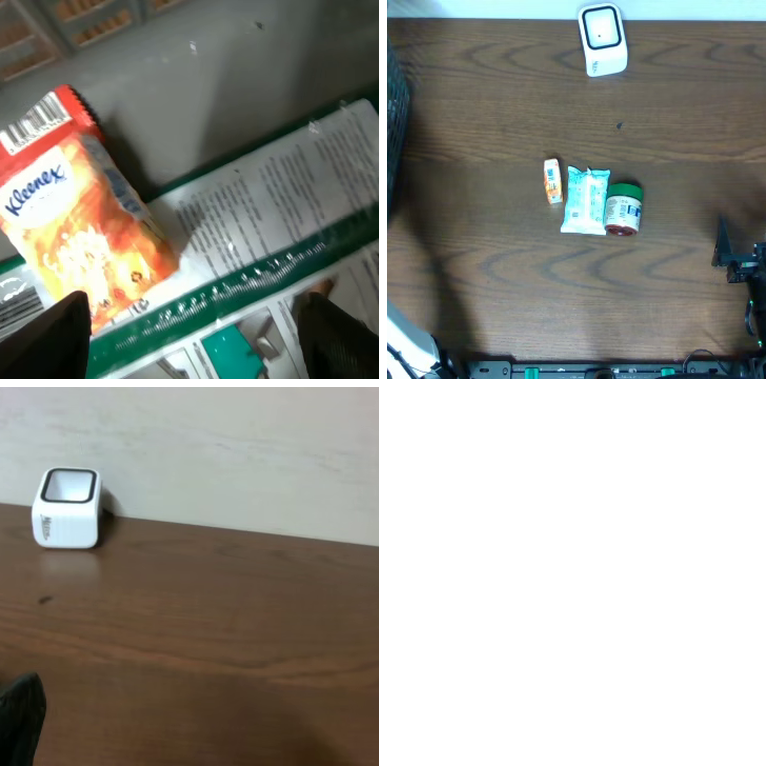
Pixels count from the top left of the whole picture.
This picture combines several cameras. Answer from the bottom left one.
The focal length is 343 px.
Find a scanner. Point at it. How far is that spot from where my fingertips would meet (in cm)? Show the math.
Where the fingertips would meet: at (209, 700), depth ~ 9.5 cm
Scanner: at (66, 507), depth ~ 45.8 cm
Ahead = object depth - fingertip depth = 45.8 - 9.5 = 36.3 cm
Right of the fingertips ~ -19.3 cm
Down from the fingertips ~ -12.6 cm
Straight-line distance = sqrt(ahead**2 + right**2 + down**2) = sqrt(36.3**2 + (-19.3)**2 + (-12.6)**2) = 43.0 cm
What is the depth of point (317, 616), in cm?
40.9
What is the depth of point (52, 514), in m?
0.454
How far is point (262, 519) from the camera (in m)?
0.582
